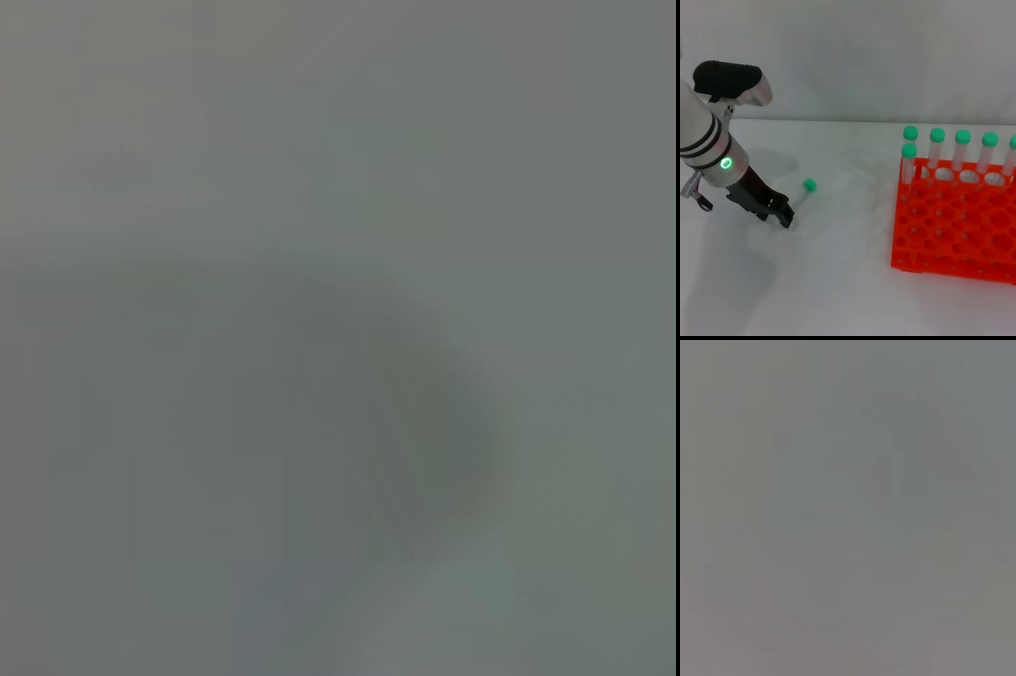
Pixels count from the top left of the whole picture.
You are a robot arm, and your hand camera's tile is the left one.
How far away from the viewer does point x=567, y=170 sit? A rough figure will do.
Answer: About 0.23 metres
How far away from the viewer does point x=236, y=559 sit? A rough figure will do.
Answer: About 0.21 metres
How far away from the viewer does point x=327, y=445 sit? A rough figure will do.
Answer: About 0.22 metres
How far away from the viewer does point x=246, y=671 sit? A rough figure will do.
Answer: About 0.20 metres
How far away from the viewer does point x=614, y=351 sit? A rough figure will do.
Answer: About 0.22 metres
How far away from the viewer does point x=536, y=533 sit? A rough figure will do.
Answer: About 0.21 metres
